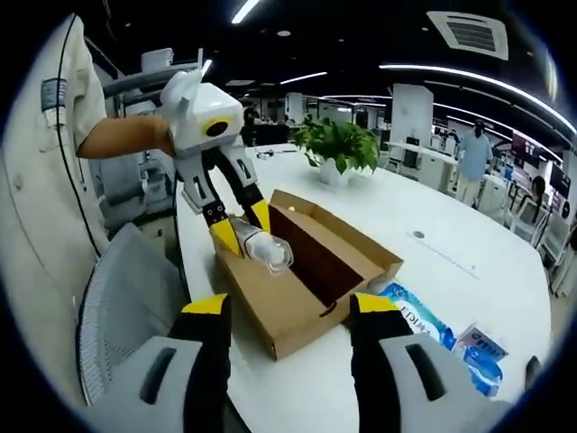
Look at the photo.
To grasp the bottle, the gripper must open about 0.029 m.
Of the box and the potted green plant, the more remote from the camera is the potted green plant.
